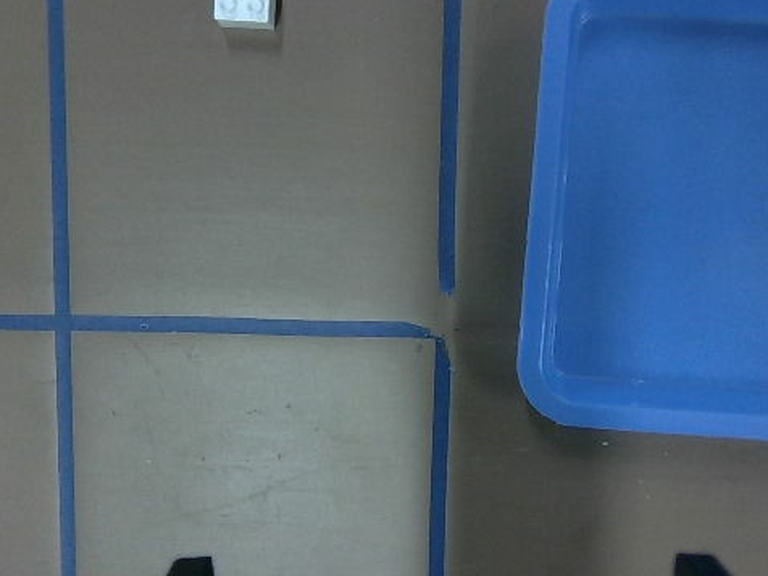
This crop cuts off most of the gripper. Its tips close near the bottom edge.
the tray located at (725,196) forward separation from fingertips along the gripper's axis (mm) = 302
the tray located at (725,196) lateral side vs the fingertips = right
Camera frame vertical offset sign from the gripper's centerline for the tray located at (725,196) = up
